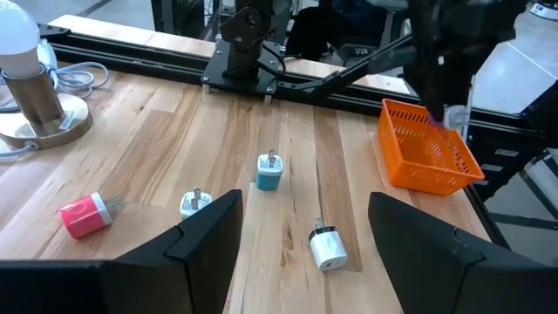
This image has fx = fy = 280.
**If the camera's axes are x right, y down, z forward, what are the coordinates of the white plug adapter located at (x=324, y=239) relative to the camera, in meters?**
[0.044, 0.080, 0.283]

